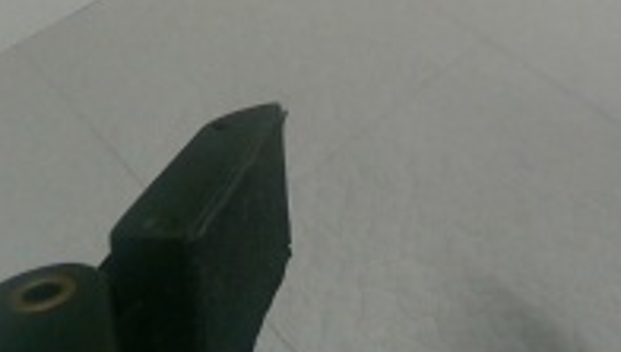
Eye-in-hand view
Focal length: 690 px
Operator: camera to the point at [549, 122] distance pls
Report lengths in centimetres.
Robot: Its depth is about 16.3 centimeters.
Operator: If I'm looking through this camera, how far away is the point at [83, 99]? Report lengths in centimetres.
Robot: I'd estimate 18.7 centimeters.
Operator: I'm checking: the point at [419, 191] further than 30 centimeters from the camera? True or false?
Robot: False
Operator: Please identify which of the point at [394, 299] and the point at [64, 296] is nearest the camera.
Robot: That's the point at [64, 296].
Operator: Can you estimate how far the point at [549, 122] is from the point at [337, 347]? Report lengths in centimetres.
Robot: Roughly 7.4 centimeters.
